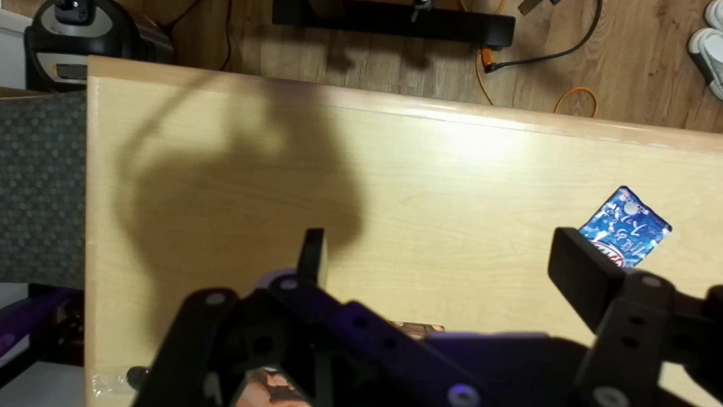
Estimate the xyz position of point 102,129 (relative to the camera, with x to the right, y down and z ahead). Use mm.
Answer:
(-332, -94, 525)

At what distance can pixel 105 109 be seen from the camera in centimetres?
52.0

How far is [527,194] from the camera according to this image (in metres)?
0.516

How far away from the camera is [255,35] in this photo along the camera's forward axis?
1.263 m

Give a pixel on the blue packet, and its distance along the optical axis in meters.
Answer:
(630, 228), 0.516 meters

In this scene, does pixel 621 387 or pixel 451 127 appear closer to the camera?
pixel 621 387

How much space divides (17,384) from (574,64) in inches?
70.05

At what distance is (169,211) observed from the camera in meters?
0.538

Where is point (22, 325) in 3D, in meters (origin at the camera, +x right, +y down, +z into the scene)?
(-0.879, 0.312, 1.067)

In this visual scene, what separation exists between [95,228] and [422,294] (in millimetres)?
439

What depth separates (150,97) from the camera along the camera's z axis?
1.689 feet

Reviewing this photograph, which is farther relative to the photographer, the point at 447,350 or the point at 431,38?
the point at 431,38

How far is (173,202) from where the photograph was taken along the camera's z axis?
53.6 cm

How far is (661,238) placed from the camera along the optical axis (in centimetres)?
51.9

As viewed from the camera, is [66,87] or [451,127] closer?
[451,127]

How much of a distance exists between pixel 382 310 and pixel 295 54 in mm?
966

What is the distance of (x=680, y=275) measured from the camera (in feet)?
1.729

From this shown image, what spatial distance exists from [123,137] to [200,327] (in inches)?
20.34
